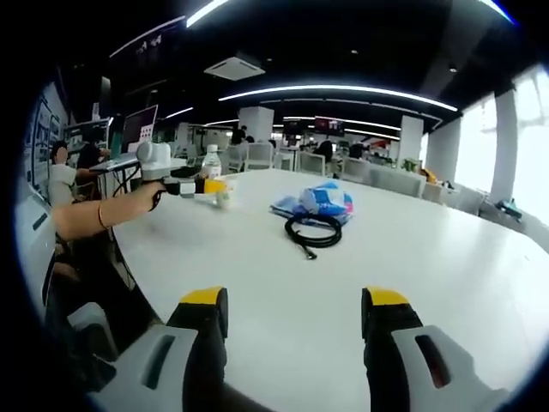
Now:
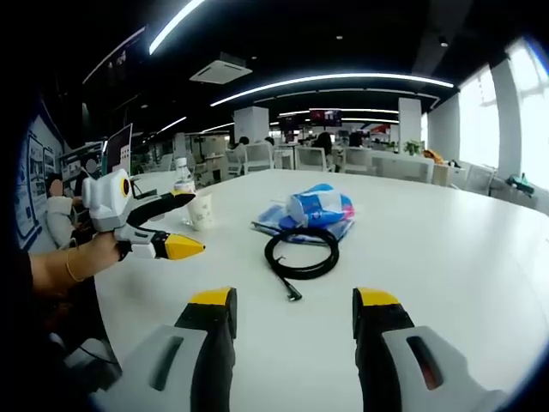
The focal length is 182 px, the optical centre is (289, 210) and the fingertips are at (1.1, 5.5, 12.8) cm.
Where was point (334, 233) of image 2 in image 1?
[338, 219]
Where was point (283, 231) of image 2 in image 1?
[297, 215]
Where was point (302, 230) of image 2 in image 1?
[313, 215]
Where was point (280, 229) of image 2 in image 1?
[295, 213]
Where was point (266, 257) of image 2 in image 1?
[286, 230]
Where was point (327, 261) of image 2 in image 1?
[334, 236]
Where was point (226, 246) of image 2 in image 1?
[247, 223]
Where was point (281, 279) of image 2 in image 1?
[300, 244]
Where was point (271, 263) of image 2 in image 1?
[290, 234]
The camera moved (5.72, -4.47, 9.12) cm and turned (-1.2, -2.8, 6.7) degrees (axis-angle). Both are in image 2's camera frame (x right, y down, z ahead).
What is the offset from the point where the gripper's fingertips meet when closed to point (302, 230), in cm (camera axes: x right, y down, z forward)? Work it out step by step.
Match in image 1: (313, 215)
Lens distortion: small
Without the rotation = (313, 215) rotated by (1.2, 2.8, -6.7) degrees = (322, 208)
Parallax in y = 208 - 230 = -22 px
Pixels from centre = 208 - 210 = -2 px
Depth = (focal length * move down - pixels from centre * move ahead) / parallax = (182 * (-4.47) - (-2) * 9.12) / (-22) = (-813.54 - (-18.24)) / (-22) = -795.3 / (-22) = 36.1 cm
Right of the camera = (x - centre x) * depth / focal length = (302 - 289) * 36.1 / 182 = 2.6 cm
Down from the camera = (y - centre y) * depth / focal length = (230 - 210) * 36.1 / 182 = 4.0 cm
Offset = (right, down, depth) - fingertips = (2.6, 4.0, 36.1) - (1.1, 5.5, 12.8) = (1.5, -1.5, 23.3) cm
Between the fingers? no
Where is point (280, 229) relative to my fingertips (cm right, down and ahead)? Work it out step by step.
Match in image 1: (295, 213)
Lens distortion: small
Without the rotation = (295, 213) rotated by (1.2, 2.8, -6.7) degrees = (304, 208)
Parallax in x = 304 - 280 = 24 px
Pixels from centre = 304 - 289 = 15 px
Depth = (focal length * move right - pixels from centre * move ahead) / parallax = (182 * 5.72 - 15 * 9.12) / 24 = (1041.04 - 136.8) / 24 = 904.24 / 24 = 37.7 cm
Right of the camera ~ -1.7 cm
Down from the camera ~ 4.0 cm
Offset = (right, down, depth) - fingertips = (-1.7, 4.0, 37.7) - (1.1, 5.5, 12.8) = (-2.8, -1.5, 24.9) cm
Between the fingers? no
